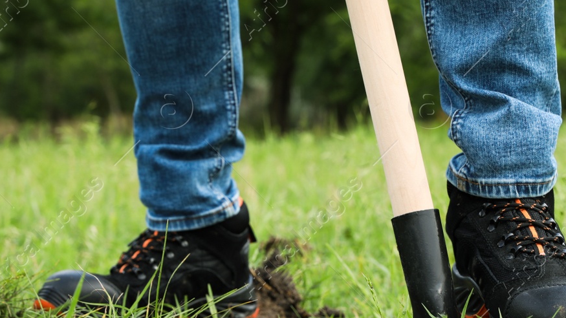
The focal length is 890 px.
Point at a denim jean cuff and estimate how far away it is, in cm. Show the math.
Position in the image: (499, 187)
Endpoints: (449, 183), (552, 188)
Size in pixels = √((552 - 449)² + (188 - 183)²) = 103 px
Actual size ≈ 11.8 cm
Distance = focal length · actual size / size in pixels = 890 · 11.8 / 103 = 102.0 cm
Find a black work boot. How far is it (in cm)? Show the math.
Position in the image: (169, 273)
Endpoints: (39, 291), (248, 262)
Size in pixels = √((248 - 39)² + (291 - 262)²) = 211 px
Actual size ≈ 28.9 cm
Distance = focal length · actual size / size in pixels = 890 · 28.9 / 211 = 121.9 cm
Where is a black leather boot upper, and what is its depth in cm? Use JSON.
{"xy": [531, 271], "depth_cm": 97.4}
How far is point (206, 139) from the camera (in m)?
1.210
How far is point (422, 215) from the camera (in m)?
0.985
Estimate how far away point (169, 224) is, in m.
1.210
